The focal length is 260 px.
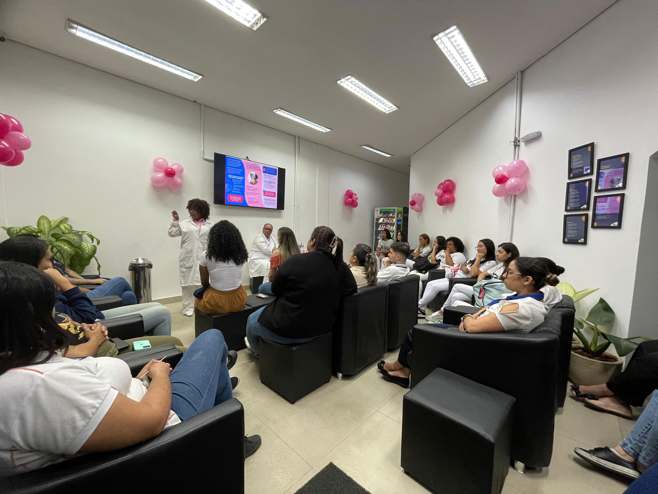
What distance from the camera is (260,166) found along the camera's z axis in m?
4.90

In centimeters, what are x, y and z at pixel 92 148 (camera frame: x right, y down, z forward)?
(-301, -125, 330)

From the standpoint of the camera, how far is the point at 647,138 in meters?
2.08

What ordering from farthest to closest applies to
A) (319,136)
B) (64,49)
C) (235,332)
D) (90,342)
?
1. (319,136)
2. (64,49)
3. (235,332)
4. (90,342)

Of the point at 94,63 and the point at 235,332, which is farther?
the point at 94,63

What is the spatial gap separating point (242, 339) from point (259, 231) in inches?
114

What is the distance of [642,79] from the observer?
213cm

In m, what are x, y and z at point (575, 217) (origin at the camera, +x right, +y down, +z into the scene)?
(2.55, -0.30, 2.69)

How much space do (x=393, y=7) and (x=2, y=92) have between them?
411 cm

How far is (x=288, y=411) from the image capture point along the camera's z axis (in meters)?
1.78

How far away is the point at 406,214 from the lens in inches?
281

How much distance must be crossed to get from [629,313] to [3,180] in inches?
241

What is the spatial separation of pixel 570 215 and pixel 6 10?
19.1 ft

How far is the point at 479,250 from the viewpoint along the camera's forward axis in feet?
11.4

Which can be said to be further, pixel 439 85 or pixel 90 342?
pixel 439 85

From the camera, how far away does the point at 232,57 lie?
3027mm

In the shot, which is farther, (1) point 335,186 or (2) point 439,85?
(1) point 335,186

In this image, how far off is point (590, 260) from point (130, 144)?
559cm

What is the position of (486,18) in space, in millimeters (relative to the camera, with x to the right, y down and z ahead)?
(1558, -2252, 2570)

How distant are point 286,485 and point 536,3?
4171mm

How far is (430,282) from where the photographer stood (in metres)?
3.51

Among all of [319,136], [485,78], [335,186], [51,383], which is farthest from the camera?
[335,186]

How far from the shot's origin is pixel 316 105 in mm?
4188
